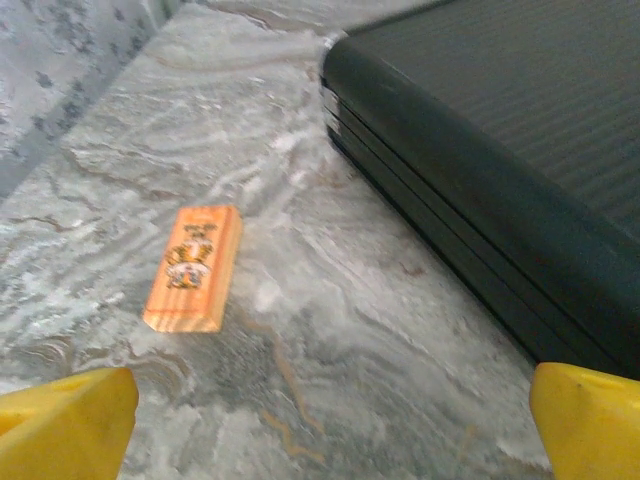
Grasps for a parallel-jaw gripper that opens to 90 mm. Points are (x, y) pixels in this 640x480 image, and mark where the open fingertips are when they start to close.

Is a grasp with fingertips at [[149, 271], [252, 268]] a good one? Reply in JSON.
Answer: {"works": true}

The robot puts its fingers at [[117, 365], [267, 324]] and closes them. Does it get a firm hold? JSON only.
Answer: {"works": false, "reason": "slips"}

